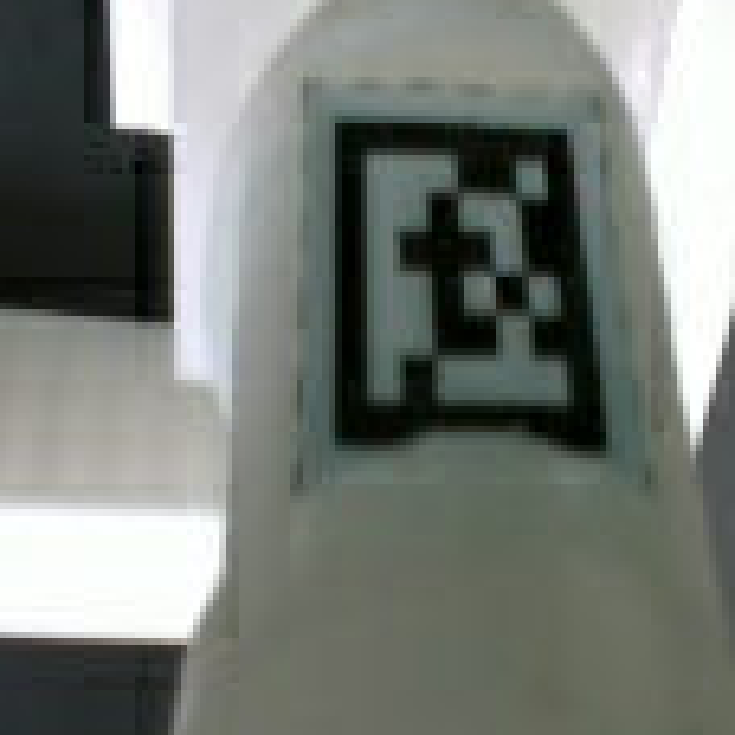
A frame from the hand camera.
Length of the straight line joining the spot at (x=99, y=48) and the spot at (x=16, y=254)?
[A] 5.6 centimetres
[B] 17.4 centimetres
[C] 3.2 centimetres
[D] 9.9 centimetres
C
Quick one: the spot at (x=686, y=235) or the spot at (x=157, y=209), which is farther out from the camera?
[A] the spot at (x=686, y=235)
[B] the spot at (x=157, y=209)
B
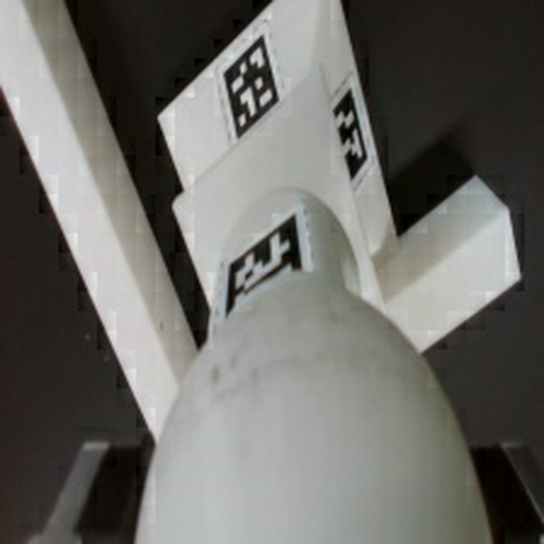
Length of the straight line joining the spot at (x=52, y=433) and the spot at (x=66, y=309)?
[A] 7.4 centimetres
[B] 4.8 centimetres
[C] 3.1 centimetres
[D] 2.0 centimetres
B
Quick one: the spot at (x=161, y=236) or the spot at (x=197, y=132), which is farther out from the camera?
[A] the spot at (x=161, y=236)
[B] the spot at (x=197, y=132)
A
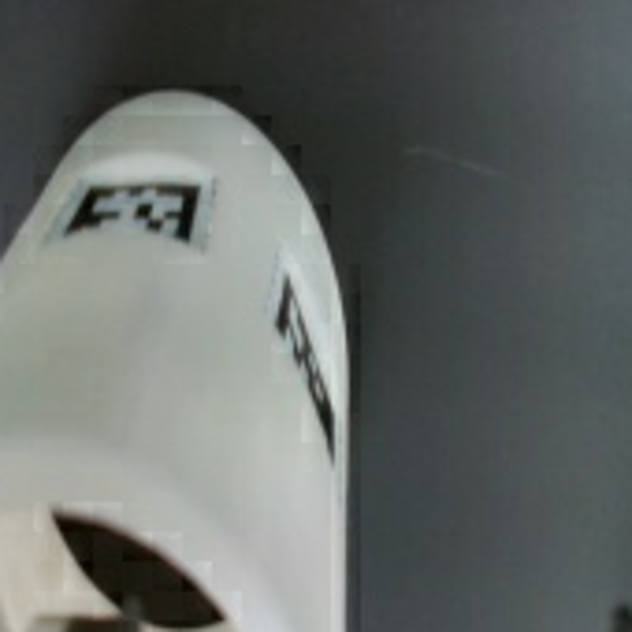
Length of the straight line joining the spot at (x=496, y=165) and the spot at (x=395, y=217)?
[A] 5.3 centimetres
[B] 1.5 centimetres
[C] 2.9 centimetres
C
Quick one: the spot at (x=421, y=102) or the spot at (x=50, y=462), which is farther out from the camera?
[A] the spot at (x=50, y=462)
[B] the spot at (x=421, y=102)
B
